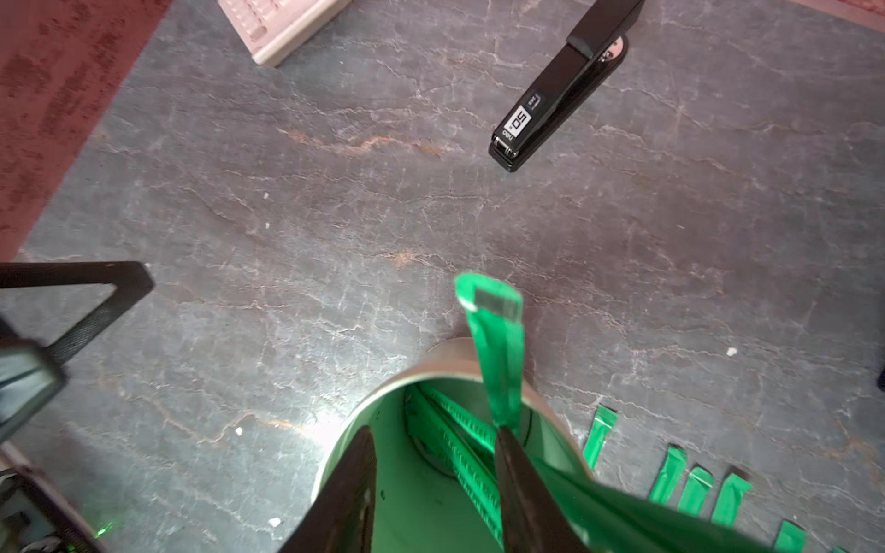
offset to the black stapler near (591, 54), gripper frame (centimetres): 11.4 right, 11.9 up, 21.4 forward
